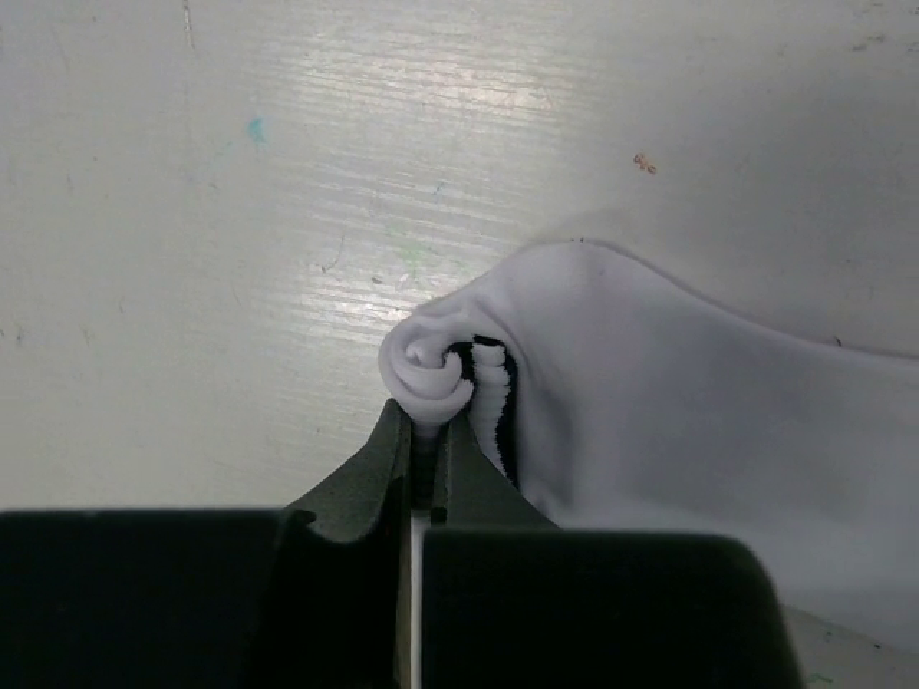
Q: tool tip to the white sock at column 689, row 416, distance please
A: Approx. 68 mm
